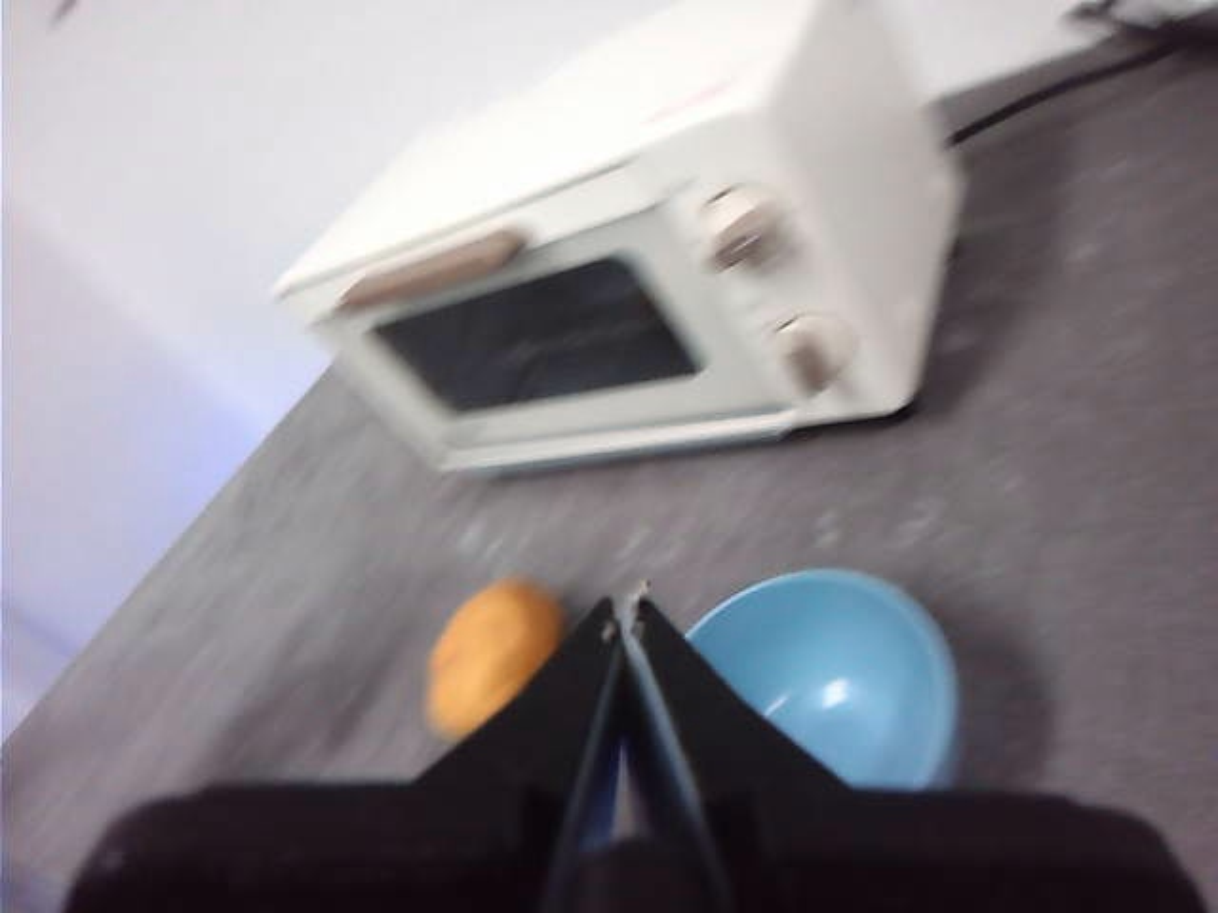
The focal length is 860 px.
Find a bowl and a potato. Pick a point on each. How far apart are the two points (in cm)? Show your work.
Bowl: pixel (826, 674), depth ≈ 37.0 cm
Potato: pixel (491, 655), depth ≈ 43.6 cm
Offset across the image ≈ 15.4 cm
Depth offset = 43.6 − 37.0 = 6.6 cm
Distance = √(offset across the image² + depth offset²) = √(15.4² + 6.6²) = 16.8 cm
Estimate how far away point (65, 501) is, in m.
1.279
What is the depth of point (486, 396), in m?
0.576
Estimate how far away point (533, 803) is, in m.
0.064
